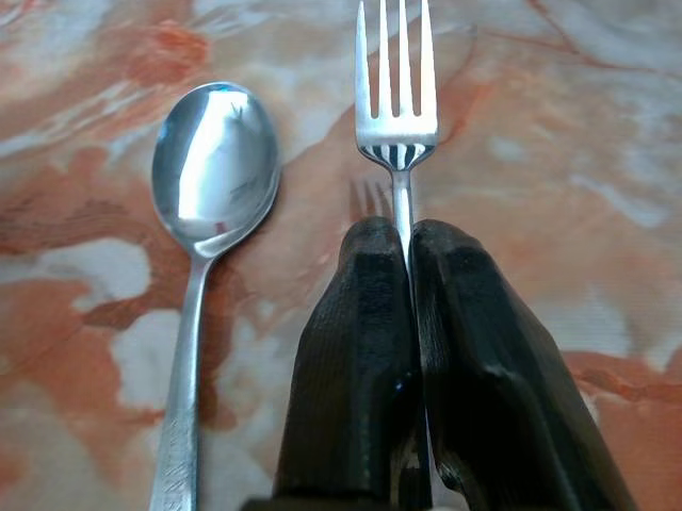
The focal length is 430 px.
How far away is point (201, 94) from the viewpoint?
0.14 metres

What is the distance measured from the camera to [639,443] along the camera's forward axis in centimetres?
10.6

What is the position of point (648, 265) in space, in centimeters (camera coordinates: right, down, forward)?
(9.3, 0.4, 13.1)

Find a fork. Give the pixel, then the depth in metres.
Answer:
[396, 130], 0.138 metres

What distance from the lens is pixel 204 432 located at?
107mm

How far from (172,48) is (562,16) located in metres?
0.18

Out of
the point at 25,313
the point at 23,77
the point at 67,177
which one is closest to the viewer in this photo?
the point at 25,313

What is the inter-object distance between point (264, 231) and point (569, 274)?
93 millimetres

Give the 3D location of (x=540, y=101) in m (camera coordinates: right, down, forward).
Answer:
(0.078, -0.059, 0.169)

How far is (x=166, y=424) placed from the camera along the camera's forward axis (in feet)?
0.34

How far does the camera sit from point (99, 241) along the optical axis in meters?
0.14

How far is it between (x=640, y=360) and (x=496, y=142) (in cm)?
8.4

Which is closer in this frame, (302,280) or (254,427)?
(254,427)

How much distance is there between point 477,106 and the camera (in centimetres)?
16.6

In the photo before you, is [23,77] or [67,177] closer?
[67,177]

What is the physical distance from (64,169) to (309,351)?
0.452 ft

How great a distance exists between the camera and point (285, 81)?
0.18 metres

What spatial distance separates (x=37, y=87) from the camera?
0.584 ft
